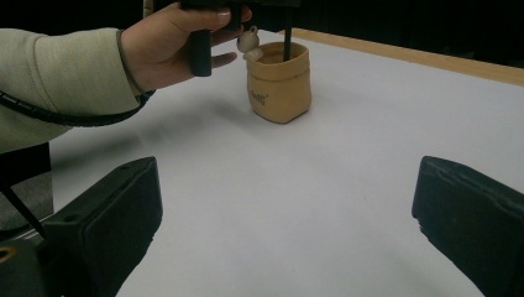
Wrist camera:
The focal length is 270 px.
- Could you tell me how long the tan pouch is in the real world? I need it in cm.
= 10.6
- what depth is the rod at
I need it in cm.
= 31.7
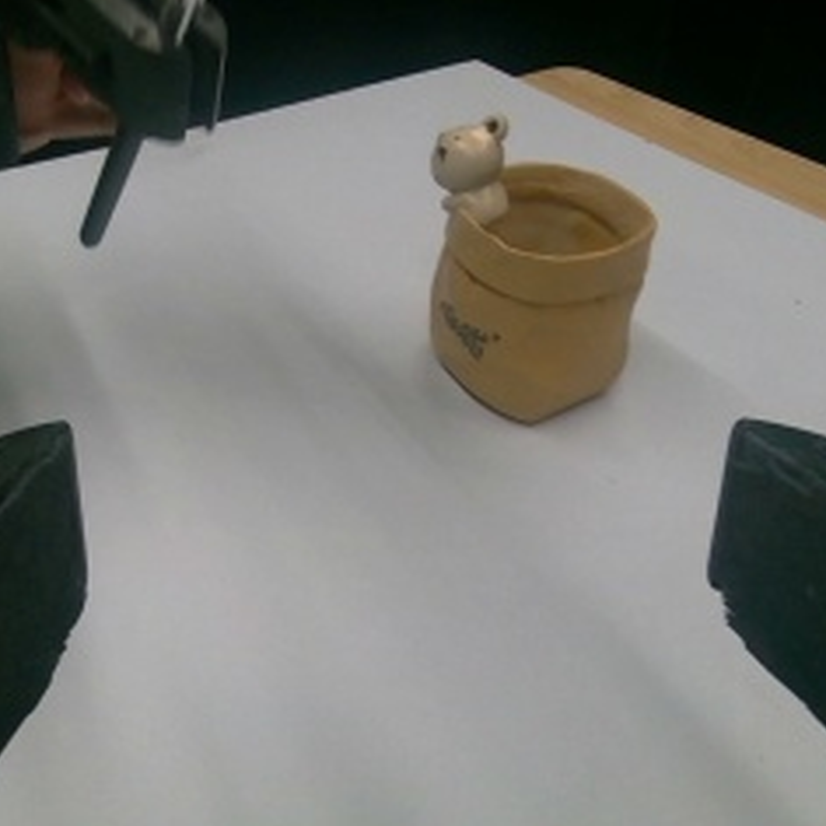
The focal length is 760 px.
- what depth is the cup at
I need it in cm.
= 27.2
